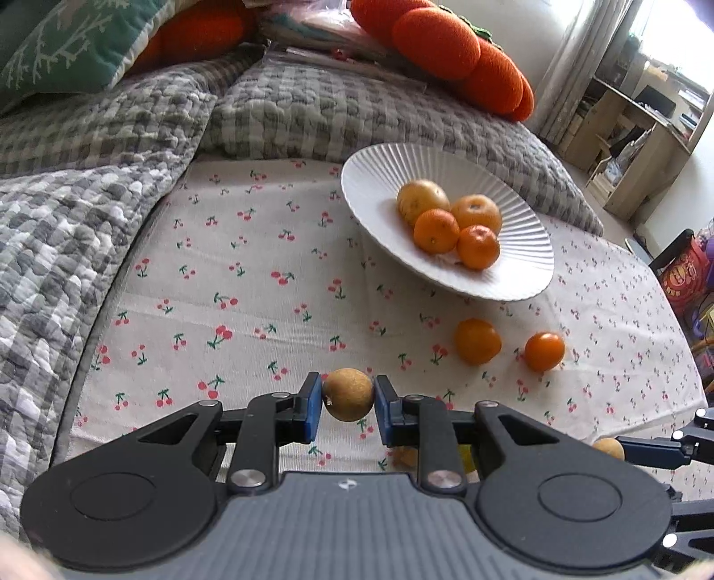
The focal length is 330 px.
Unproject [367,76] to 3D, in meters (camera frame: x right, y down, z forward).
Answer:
(0.030, -0.330, 0.398)

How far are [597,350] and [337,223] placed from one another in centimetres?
29.9

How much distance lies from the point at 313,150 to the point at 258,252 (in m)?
0.15

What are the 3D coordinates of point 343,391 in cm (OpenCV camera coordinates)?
(-0.1, 3.5, 13.1)

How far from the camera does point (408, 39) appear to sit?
0.34 meters

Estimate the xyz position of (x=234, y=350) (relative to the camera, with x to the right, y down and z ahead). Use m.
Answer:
(-0.071, 0.029, 0.203)

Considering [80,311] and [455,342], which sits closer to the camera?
[80,311]

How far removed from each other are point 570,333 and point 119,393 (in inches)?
14.93

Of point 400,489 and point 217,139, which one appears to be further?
point 217,139

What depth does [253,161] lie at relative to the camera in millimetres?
316

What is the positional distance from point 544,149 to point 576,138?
6.723 feet

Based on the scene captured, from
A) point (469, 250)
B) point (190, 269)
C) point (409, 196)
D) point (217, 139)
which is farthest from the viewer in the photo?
point (217, 139)

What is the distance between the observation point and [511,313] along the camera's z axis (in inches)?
10.75

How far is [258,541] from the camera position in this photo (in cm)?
4.4

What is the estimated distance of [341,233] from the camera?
285 millimetres

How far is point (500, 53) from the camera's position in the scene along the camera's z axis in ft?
1.18

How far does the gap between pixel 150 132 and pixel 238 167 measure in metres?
0.10

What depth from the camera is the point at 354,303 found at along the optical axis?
24.4 centimetres

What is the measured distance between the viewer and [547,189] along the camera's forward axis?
38.3 centimetres

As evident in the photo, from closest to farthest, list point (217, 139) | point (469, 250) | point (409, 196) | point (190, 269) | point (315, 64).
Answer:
point (190, 269), point (469, 250), point (409, 196), point (217, 139), point (315, 64)

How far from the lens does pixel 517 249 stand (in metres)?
0.29

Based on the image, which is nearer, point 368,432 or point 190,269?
point 368,432

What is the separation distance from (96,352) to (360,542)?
214 mm
